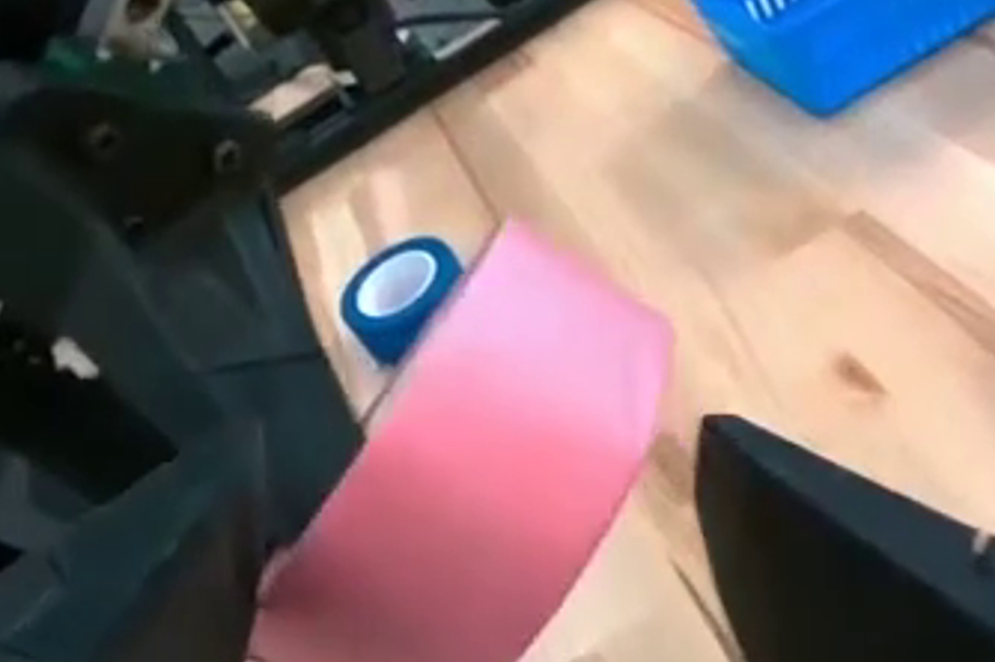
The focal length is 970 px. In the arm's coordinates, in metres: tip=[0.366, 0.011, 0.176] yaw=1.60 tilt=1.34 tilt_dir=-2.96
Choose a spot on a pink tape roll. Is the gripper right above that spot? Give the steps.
Pink tape roll: pixel (427, 574)
Where the gripper would land: (503, 470)
Error right in the picture: about -0.007 m
Error up in the picture: about -0.015 m
Picture right, in the arm's axes = (cos(yaw), sin(yaw)) = (cos(1.60), sin(1.60)) = (-0.029, 1.000)
Picture up, in the arm's axes = (-sin(yaw), cos(yaw)) = (-1.000, -0.029)
Move = error right * picture right + error up * picture up = -0.007 * (-0.029, 1.000) + (-0.015) * (-1.000, -0.029) = (0.015, -0.007) m
New position = tip + move = (0.366, 0.011) + (0.015, -0.007) = (0.381, 0.004) m
Length of the move = sqrt(0.015^2 + (-0.007)^2) = 0.017 m
Lined up (within 0.02 m)? 0.017 < 0.02, so yes
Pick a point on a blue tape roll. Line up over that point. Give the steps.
Blue tape roll: pixel (406, 278)
Where the gripper would land: (503, 470)
Error right in the picture: about -0.106 m
Error up in the picture: about 0.298 m
Picture right, in the arm's axes = (cos(yaw), sin(yaw)) = (cos(1.60), sin(1.60)) = (-0.029, 1.000)
Picture up, in the arm's axes = (-sin(yaw), cos(yaw)) = (-1.000, -0.029)
Move = error right * picture right + error up * picture up = -0.106 * (-0.029, 1.000) + 0.298 * (-1.000, -0.029) = (-0.295, -0.115) m
New position = tip + move = (0.366, 0.011) + (-0.295, -0.115) = (0.071, -0.104) m
Length of the move = sqrt((-0.295)^2 + (-0.115)^2) = 0.317 m
Lined up before moving (within 0.02 m)? 0.317 >= 0.02, so no
